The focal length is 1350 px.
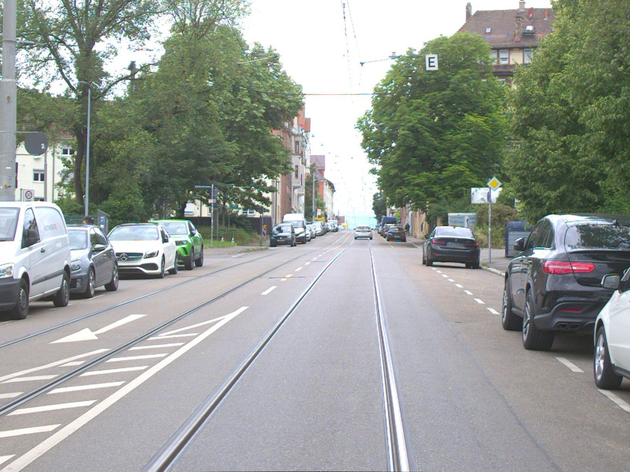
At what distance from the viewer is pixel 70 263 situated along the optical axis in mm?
23318

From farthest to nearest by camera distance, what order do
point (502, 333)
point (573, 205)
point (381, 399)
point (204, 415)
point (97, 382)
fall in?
1. point (573, 205)
2. point (502, 333)
3. point (97, 382)
4. point (381, 399)
5. point (204, 415)

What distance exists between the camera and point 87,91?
67508mm

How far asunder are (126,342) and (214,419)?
637 cm

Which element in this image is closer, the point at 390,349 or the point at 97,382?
the point at 97,382

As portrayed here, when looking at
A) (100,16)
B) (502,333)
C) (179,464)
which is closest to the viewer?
(179,464)

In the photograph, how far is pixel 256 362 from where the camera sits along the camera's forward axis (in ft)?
45.7

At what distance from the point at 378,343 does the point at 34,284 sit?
6.92m

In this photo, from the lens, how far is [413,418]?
10336 mm

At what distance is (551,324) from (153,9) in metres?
55.5

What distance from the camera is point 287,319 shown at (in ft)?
65.7

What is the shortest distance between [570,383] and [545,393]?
991 millimetres

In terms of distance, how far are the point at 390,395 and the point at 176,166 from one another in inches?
2387

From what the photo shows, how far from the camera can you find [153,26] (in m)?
69.0

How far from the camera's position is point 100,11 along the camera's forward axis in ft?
230

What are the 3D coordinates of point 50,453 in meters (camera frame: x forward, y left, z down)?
(8.69, 1.71, 1.39)

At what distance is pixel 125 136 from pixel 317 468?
64.7 metres

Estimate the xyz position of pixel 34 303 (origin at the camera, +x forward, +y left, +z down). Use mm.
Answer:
(20779, 4333, 1033)

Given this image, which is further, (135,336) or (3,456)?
(135,336)

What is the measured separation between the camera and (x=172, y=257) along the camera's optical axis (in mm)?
34868

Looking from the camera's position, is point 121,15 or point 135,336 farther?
point 121,15

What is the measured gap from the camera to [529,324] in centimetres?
1917

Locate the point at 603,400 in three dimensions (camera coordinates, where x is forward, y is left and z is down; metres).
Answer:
(12.26, -2.61, 1.48)
